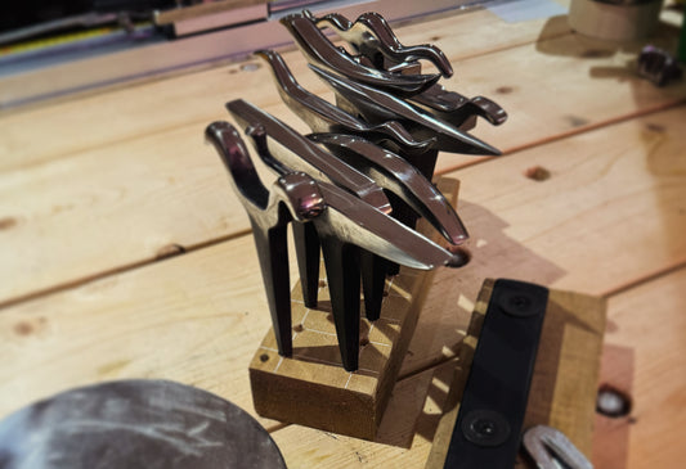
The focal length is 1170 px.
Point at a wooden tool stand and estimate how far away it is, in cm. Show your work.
Position in the image: (322, 366)
Opposite edges: (281, 418), (456, 181)
Span in pixels = sqrt((456 - 281)^2 + (418 - 181)^2) = 295 px
True span: about 17.5 cm
Depth = focal length * true span / span in pixels = 1170 * 17.5 / 295 = 69.4 cm
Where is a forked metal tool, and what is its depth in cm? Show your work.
Position in the image: (330, 228)
Opposite edges: (206, 132), (425, 269)
Span in pixels = sqrt((425 - 206)^2 + (269 - 132)^2) = 258 px
True span: about 13.9 cm
Depth = focal length * true span / span in pixels = 1170 * 13.9 / 258 = 63.0 cm
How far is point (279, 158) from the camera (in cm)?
66.4
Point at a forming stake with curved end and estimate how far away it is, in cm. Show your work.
Position in the image: (403, 113)
Opposite edges: (309, 66), (498, 154)
Span in pixels = sqrt((498 - 309)^2 + (154 - 66)^2) = 208 px
True span: about 12.7 cm
Depth = focal length * true span / span in pixels = 1170 * 12.7 / 208 = 71.4 cm
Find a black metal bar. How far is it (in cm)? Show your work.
Position in the image: (500, 379)
Opposite edges: (476, 467), (524, 283)
Span in pixels = sqrt((524 - 476)^2 + (467 - 283)^2) = 190 px
True span: about 11.7 cm
Depth = focal length * true span / span in pixels = 1170 * 11.7 / 190 = 72.0 cm
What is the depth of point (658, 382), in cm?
82.0
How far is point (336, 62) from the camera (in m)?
0.722
